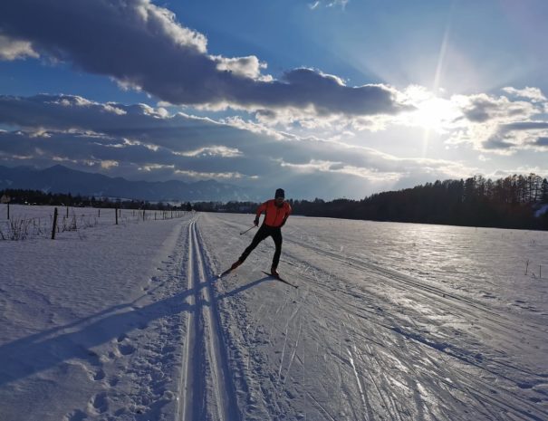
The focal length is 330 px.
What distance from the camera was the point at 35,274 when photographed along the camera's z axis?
24.9 ft

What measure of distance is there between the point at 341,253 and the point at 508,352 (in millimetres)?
9180

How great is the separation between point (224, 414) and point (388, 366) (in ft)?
6.68

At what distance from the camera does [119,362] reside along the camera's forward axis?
12.4 ft

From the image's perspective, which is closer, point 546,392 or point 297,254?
point 546,392

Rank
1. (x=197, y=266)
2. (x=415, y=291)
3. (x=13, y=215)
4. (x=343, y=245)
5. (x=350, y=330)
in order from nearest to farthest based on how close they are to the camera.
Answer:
(x=350, y=330), (x=415, y=291), (x=197, y=266), (x=343, y=245), (x=13, y=215)

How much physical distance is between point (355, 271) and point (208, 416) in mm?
7558

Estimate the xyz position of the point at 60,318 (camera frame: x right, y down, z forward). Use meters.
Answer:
(-3.16, 1.59, 4.92)

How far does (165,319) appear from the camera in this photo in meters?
5.18

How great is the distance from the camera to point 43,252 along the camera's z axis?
11.0m

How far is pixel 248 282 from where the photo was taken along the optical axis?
7891 millimetres

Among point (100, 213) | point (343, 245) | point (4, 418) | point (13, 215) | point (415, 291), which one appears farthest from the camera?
point (100, 213)

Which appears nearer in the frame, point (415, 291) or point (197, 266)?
point (415, 291)

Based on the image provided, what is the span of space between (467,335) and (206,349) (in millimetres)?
3896

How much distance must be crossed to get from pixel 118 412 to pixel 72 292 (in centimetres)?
417

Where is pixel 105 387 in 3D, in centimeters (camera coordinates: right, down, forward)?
(-164, 173, 324)

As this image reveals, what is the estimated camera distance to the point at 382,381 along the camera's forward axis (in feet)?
11.6

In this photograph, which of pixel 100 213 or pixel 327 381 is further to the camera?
pixel 100 213

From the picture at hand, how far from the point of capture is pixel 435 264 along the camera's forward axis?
11891mm

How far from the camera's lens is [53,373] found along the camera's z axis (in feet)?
11.3

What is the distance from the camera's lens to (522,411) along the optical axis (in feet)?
10.2

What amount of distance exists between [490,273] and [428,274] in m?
2.45

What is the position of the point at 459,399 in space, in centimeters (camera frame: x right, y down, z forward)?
(183, 186, 327)
